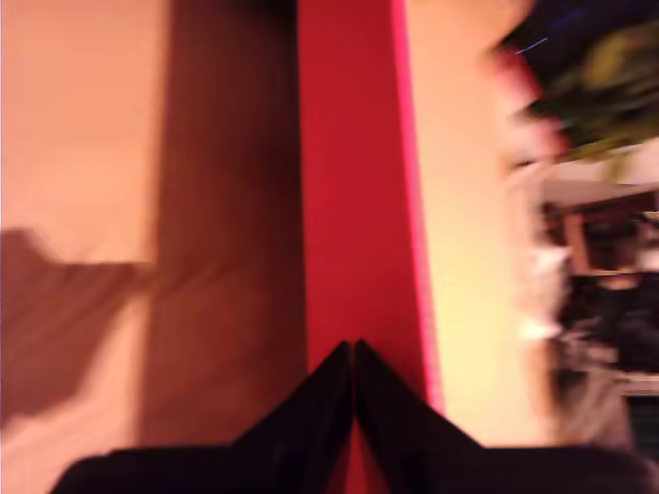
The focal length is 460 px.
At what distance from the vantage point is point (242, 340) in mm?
255

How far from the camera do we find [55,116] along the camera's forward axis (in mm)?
192

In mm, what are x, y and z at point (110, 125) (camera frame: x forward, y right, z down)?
(211, -104, -59)

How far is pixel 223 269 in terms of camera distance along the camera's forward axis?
0.826 feet

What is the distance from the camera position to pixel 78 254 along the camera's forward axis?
0.192m

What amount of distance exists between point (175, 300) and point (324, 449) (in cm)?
16.1

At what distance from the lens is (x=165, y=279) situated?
223mm

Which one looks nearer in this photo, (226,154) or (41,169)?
(41,169)

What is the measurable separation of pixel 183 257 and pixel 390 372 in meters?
0.155

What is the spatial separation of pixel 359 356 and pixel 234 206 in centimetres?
16.8

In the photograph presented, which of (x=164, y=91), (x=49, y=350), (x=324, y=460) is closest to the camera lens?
(x=324, y=460)

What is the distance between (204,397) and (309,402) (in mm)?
155

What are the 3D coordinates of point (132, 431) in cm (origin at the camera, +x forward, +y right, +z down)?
(20.0, -8.9, 7.5)

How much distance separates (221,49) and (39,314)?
17.7 centimetres

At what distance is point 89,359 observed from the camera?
0.624 ft

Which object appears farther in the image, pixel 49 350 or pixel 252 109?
pixel 252 109

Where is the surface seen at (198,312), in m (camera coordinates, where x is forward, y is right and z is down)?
(0.235, -0.072, 0.028)

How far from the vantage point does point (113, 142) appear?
0.692ft

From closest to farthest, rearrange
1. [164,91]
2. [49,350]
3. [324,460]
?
[324,460], [49,350], [164,91]

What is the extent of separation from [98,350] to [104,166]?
0.262 feet

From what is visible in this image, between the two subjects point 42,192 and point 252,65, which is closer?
point 42,192

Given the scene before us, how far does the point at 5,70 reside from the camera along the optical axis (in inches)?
7.01

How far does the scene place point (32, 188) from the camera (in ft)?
0.595
